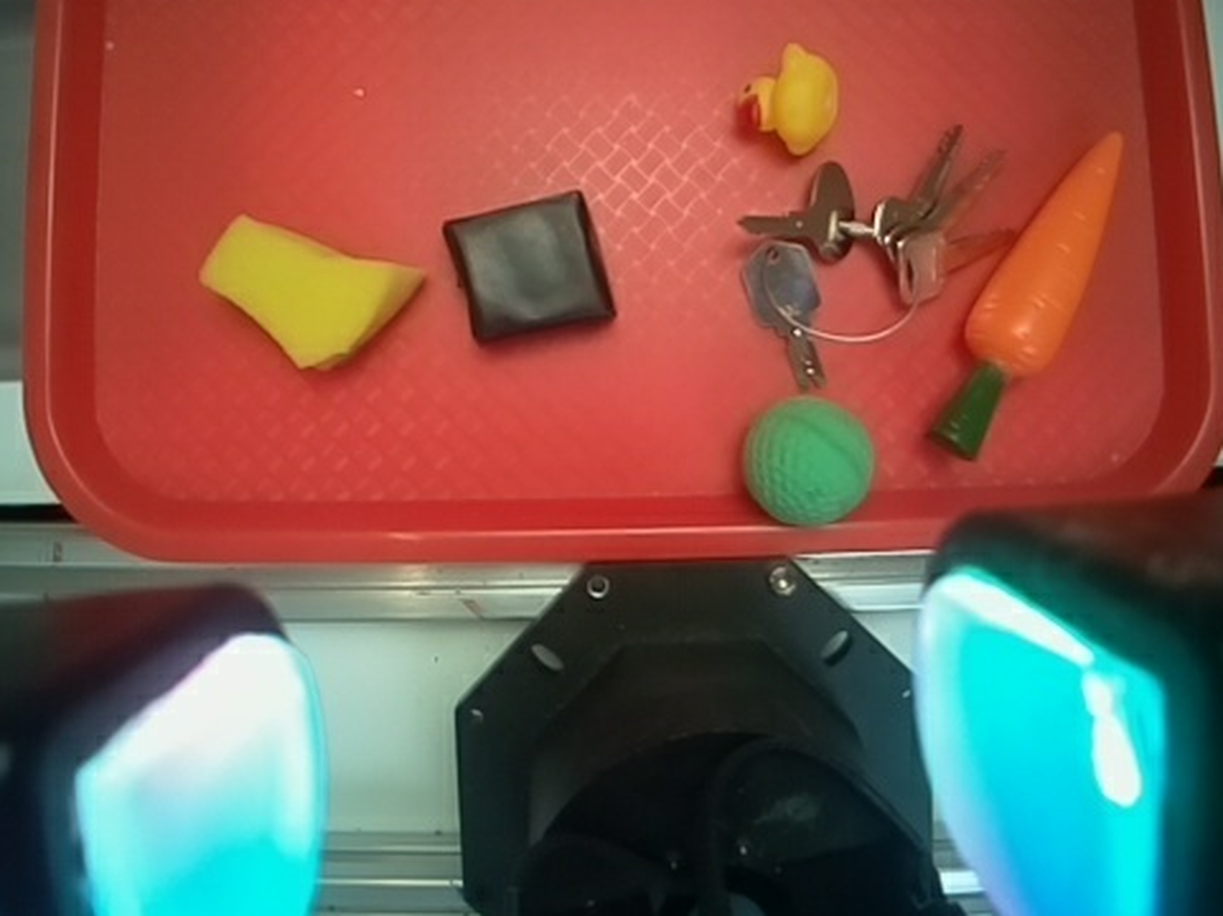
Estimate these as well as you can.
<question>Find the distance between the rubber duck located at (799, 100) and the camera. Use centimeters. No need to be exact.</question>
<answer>29</answer>
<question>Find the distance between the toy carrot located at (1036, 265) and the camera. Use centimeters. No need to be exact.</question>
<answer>29</answer>
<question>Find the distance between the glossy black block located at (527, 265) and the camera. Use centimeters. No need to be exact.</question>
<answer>29</answer>
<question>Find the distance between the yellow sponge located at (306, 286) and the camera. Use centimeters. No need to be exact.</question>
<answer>29</answer>
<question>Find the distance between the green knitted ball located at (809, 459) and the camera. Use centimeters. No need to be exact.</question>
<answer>27</answer>
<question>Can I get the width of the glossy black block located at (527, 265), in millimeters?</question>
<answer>48</answer>
